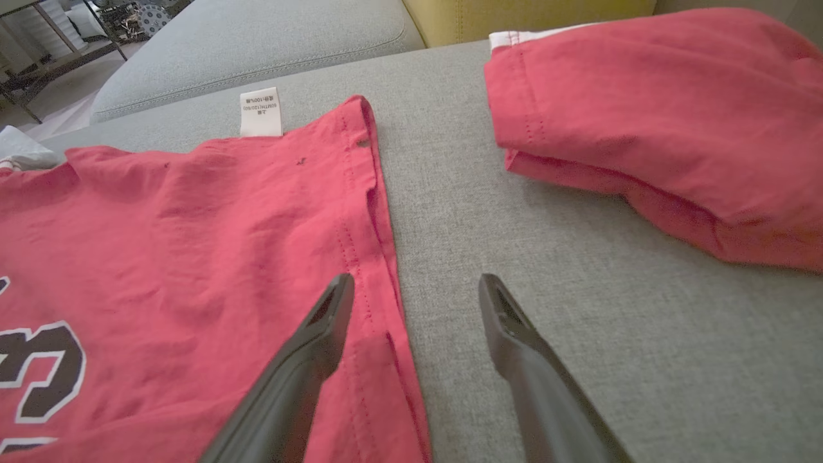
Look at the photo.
[request] Please work out how wide the white care label is. Report lengths in centimetres.
[reply] 2.6 cm
[request] The jersey vs the white care label, which is nearer the lens?
[reply] the jersey
